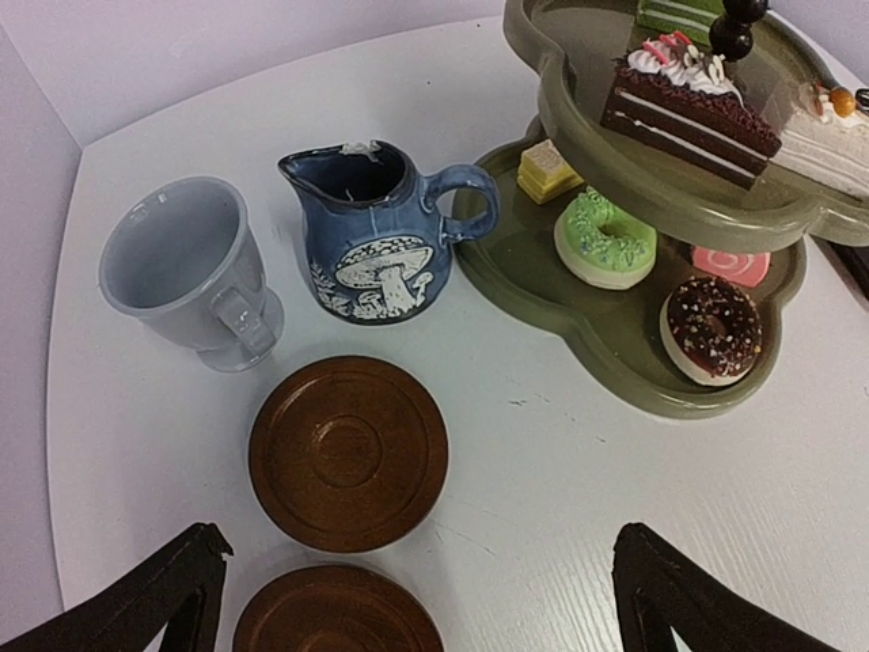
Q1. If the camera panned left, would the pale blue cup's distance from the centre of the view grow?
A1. no

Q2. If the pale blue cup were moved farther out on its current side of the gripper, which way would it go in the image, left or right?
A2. left

